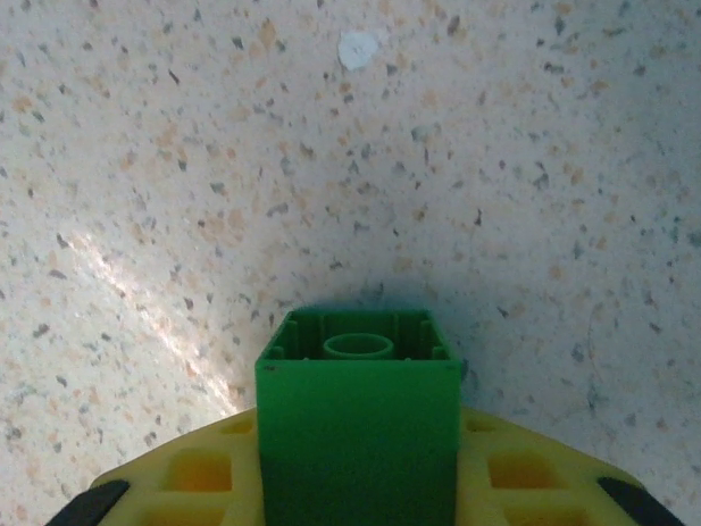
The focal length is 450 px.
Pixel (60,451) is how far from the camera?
About 106 millimetres.

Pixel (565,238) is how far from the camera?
About 95 millimetres.

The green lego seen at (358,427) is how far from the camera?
About 68 millimetres.

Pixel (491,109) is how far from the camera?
About 92 millimetres.

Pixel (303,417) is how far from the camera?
About 67 millimetres.

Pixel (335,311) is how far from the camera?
About 95 millimetres.

